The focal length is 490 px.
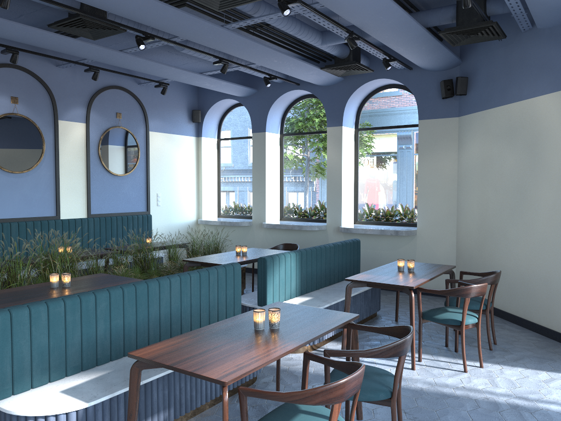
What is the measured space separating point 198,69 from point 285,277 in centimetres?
562

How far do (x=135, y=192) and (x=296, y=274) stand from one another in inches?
179

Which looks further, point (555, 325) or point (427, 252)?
point (427, 252)

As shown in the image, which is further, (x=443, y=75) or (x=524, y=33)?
(x=443, y=75)

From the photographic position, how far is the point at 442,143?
7254 mm

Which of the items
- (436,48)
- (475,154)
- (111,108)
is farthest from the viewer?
(111,108)

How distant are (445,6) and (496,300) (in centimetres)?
370

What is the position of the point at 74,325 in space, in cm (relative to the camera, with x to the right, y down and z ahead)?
(-131, 73, 309)

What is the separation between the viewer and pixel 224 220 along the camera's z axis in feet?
31.2

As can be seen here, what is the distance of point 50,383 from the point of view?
2.97 metres

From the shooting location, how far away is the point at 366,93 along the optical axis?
832cm

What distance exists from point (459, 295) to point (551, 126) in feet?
7.81

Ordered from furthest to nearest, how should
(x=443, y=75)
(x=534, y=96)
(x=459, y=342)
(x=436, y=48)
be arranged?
(x=443, y=75), (x=436, y=48), (x=534, y=96), (x=459, y=342)

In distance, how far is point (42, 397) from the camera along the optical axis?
2.77m

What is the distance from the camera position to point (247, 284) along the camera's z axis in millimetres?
8245

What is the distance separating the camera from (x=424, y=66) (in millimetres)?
7032

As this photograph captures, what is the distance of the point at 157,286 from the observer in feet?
12.0

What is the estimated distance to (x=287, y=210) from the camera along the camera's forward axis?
9452 mm

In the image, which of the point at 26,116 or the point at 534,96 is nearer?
the point at 534,96

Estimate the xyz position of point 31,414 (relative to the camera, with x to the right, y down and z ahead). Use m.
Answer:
(-1.32, 1.08, 2.58)

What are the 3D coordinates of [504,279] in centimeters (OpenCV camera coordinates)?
(282, 87, 610)

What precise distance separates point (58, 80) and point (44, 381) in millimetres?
5804

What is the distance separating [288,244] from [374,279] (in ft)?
9.43
